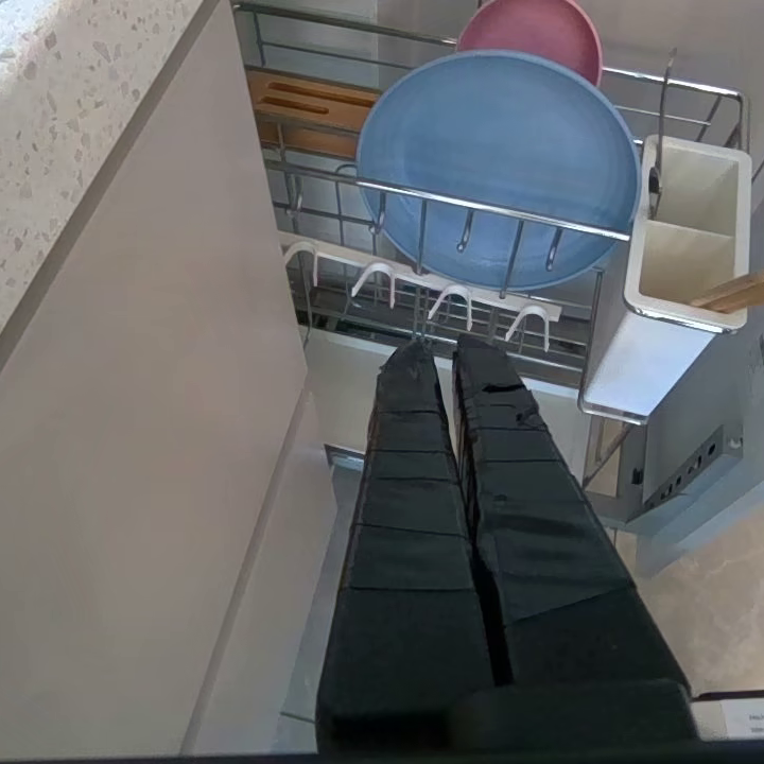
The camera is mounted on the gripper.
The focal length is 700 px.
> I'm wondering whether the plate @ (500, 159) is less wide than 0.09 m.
no
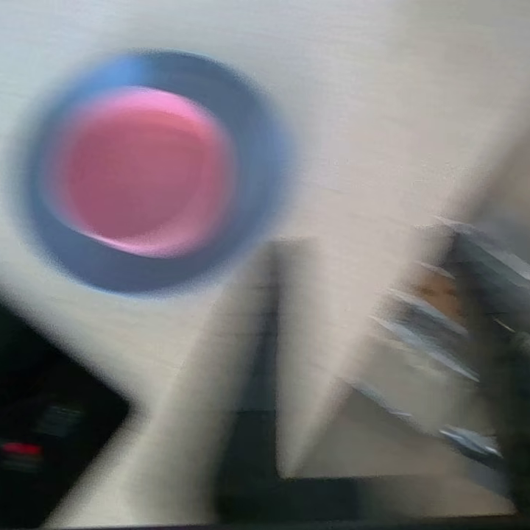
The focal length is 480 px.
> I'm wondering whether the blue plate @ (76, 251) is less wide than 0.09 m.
no
